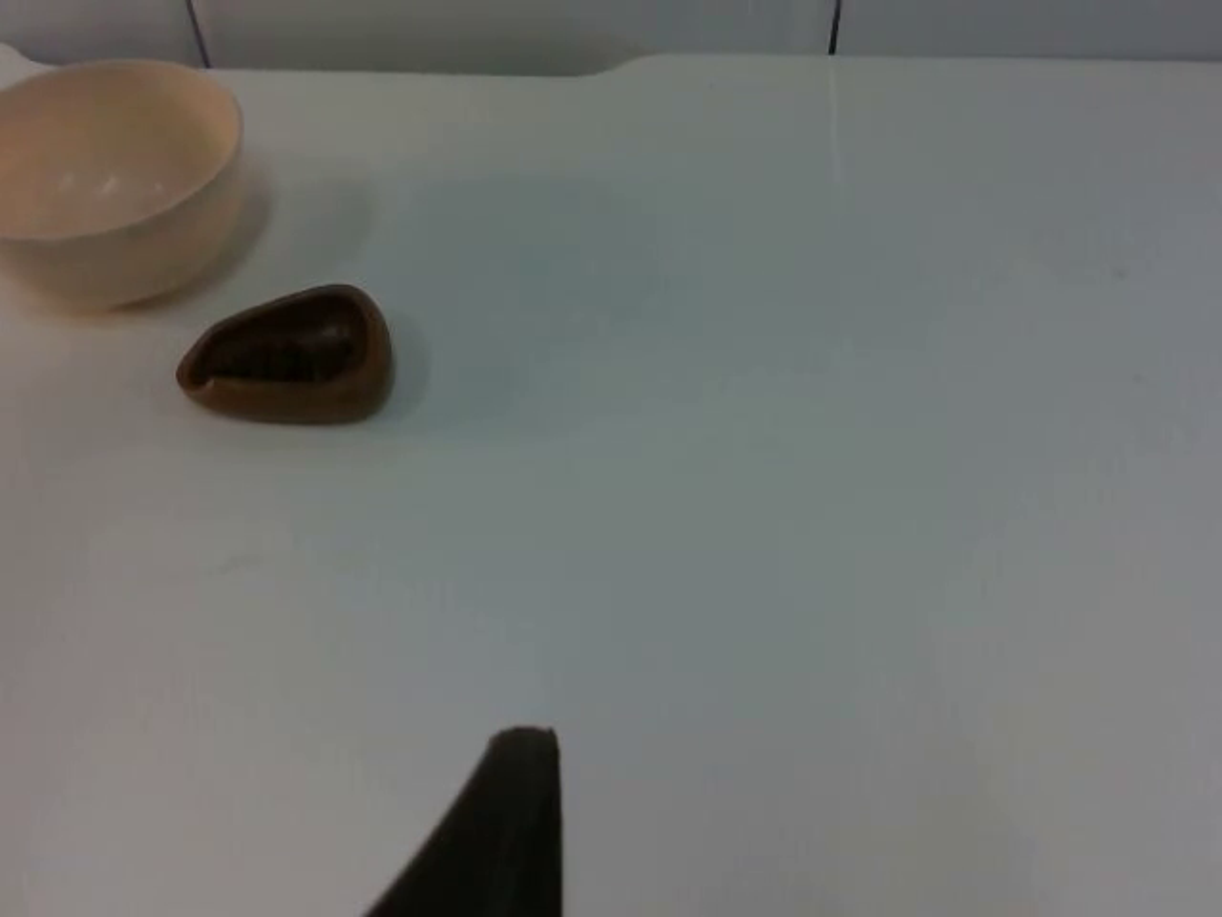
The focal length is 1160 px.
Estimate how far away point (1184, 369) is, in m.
0.543
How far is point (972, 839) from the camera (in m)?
0.399
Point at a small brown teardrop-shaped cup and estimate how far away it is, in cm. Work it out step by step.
Pixel: (302, 358)
Edges: (188, 354), (392, 354)
Apparent size = 392 - 188 = 204 px
Actual size ~ 9.0 cm
Distance from the camera = focal length * actual size / apparent size = 1160 * 9.0 / 204 = 51.2 cm
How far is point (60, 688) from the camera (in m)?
0.446
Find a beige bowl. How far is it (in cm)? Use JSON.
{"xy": [121, 182], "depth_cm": 62.9}
